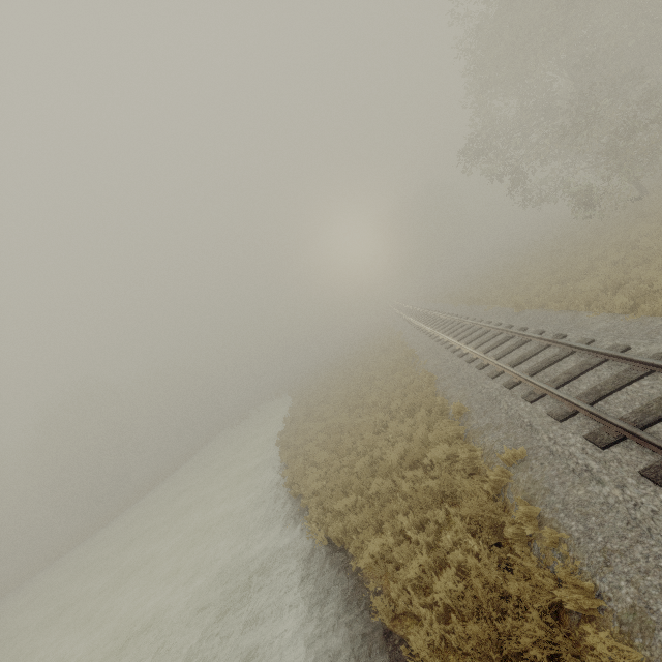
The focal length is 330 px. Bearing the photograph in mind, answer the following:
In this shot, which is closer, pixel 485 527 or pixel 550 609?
pixel 550 609

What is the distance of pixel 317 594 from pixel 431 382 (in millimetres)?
8746

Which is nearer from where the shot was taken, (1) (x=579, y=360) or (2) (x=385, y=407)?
(1) (x=579, y=360)

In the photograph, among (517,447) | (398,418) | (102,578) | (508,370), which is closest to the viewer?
(517,447)

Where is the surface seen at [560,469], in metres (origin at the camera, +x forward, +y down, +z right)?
(5.85, 2.44, 4.05)

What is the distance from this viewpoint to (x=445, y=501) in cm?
744

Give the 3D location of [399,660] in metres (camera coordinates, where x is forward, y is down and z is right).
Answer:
(5.12, 5.10, 1.06)

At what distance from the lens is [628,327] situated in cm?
869

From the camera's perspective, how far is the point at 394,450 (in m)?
10.5

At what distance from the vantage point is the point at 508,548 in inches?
221

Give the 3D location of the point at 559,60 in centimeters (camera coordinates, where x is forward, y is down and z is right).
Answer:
(2156, -1762, 1486)

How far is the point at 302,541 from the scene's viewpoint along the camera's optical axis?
9906 mm

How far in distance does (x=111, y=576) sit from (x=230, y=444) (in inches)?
740

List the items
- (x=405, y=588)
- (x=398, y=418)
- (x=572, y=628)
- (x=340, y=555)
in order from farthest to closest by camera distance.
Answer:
(x=398, y=418)
(x=340, y=555)
(x=405, y=588)
(x=572, y=628)

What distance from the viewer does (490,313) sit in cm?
1814

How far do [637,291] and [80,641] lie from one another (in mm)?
24859

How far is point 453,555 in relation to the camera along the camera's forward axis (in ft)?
18.8

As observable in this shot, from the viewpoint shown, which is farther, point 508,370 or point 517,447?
point 508,370
